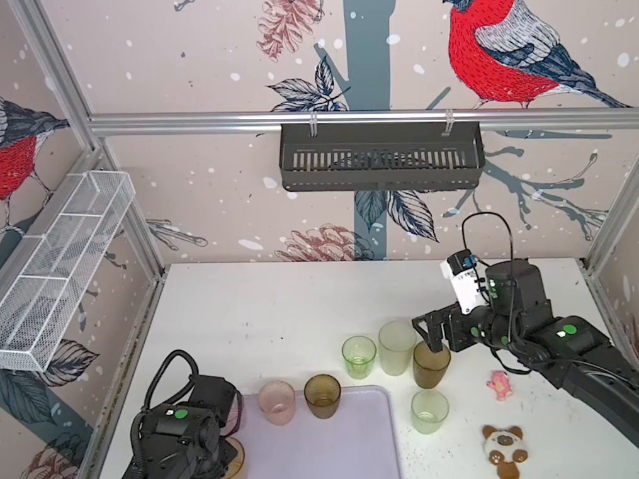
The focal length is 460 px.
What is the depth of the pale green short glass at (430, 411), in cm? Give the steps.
Physical span: about 9.4 cm
Edge pixels: (430, 388), (430, 434)
Span in the image = 434 - 388 = 46 px
Depth = focal length * physical span / span in the image = 460 * 9.4 / 46 = 94.0 cm
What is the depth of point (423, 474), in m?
0.874
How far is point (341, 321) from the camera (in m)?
1.103
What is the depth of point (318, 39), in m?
0.861
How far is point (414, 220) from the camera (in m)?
1.175
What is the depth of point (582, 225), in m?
1.179
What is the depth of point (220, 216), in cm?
114.5
